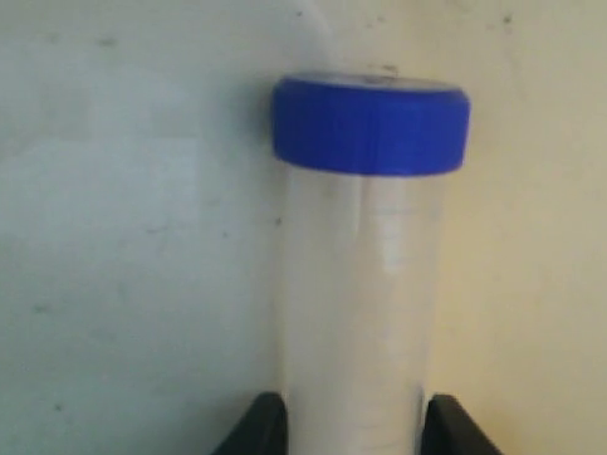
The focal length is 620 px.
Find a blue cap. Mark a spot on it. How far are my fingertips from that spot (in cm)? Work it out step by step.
Where the fingertips would meet: at (356, 440), depth ≈ 12.0 cm
Blue cap: at (348, 125), depth ≈ 8.4 cm
Ahead = object depth - fingertip depth = 8.4 - 12.0 = -3.6 cm
Right of the fingertips ≈ -0.1 cm
Down from the fingertips ≈ -5.2 cm
Total distance = √(ahead² + right² + down²) = √((-3.6)² + (-0.1)² + (-5.2)²) = 6.3 cm
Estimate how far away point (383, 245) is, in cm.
10.4
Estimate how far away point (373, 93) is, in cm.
8.3
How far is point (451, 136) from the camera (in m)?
0.091
